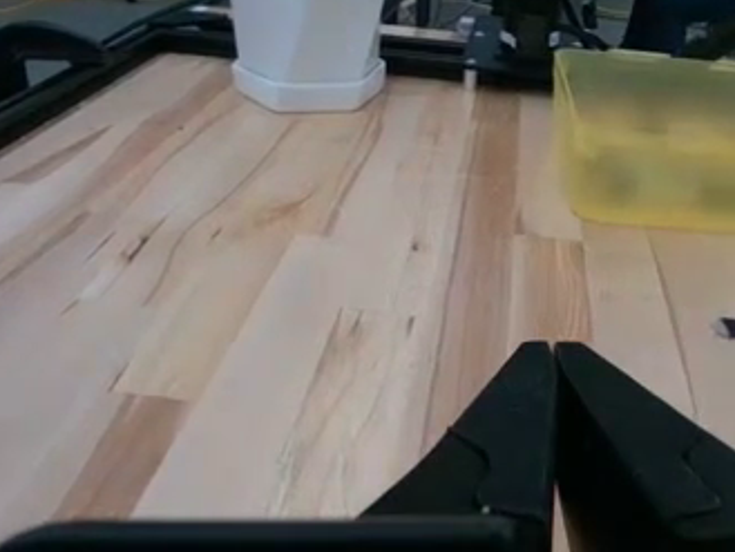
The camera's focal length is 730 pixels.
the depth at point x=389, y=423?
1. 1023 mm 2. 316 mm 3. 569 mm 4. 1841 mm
2. 316 mm
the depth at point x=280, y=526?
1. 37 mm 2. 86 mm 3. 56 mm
1. 37 mm
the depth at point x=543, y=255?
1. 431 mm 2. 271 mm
1. 431 mm
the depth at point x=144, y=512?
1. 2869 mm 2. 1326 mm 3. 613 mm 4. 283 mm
4. 283 mm
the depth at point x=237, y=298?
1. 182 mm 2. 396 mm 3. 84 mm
2. 396 mm
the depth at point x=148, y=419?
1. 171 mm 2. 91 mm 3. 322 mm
3. 322 mm
